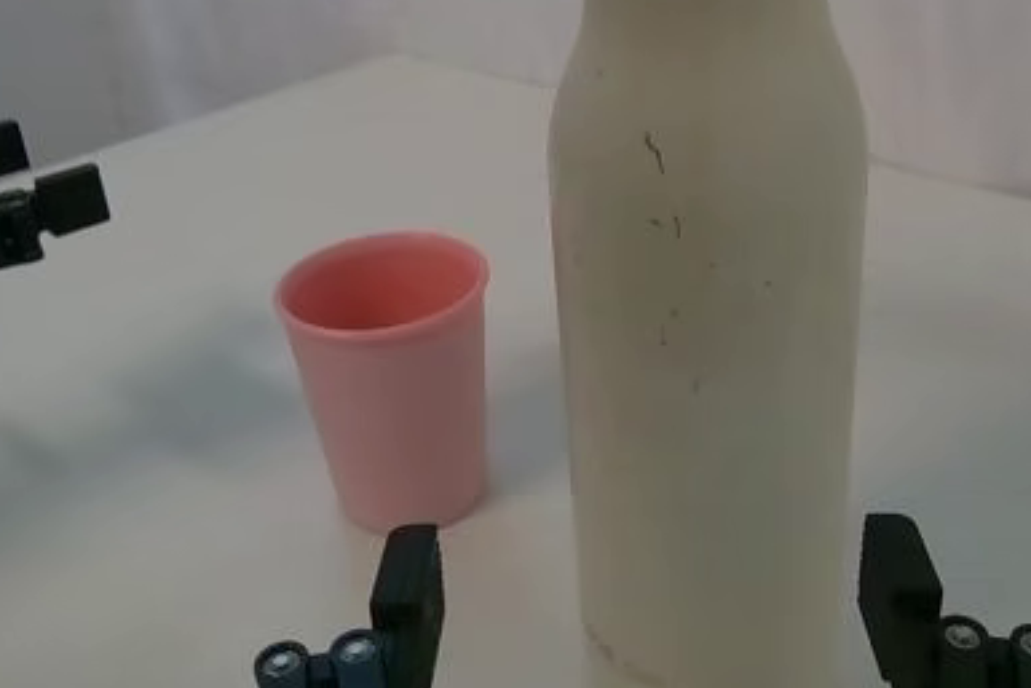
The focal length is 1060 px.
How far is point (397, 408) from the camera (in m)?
0.322
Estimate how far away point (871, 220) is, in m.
0.556
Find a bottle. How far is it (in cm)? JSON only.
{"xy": [705, 129], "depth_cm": 18.9}
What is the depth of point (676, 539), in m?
0.225
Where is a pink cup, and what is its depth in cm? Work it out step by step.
Pixel: (392, 424)
Endpoints: (381, 234), (381, 531)
Span in pixels = 531 - 234 = 297 px
Actual span: about 10.0 cm
Depth = focal length * actual span / span in pixels = 1060 * 10.0 / 297 = 35.7 cm
